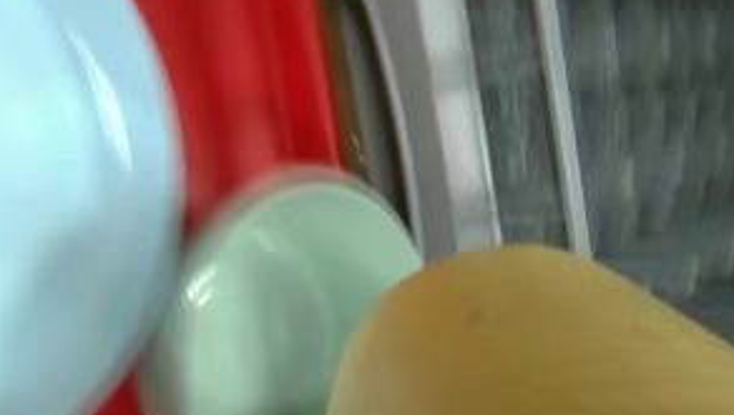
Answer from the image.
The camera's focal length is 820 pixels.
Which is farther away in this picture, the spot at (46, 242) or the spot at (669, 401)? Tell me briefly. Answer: Probably the spot at (46, 242).
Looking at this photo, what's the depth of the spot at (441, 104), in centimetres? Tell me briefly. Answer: The camera is 29.5 cm from the spot at (441, 104).
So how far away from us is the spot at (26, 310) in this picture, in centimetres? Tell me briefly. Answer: 23.0 cm.
